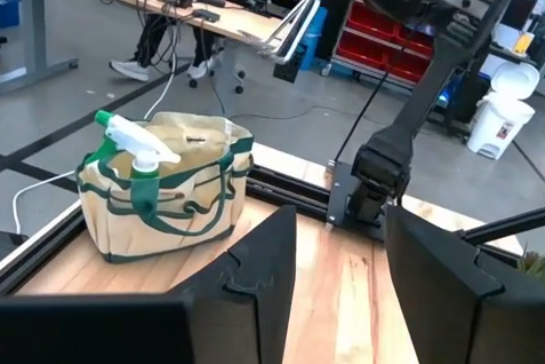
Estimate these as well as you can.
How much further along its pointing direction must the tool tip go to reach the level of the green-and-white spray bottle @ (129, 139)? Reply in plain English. Measured along the approach axis, the fingertips are short of the green-and-white spray bottle @ (129, 139) by 10.9 inches.
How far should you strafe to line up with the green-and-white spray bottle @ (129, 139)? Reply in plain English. To line the gripper up with the green-and-white spray bottle @ (129, 139), it needs to move 7.9 inches to the left.
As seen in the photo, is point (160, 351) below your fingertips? Yes.
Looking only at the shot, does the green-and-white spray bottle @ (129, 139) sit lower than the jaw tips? No.
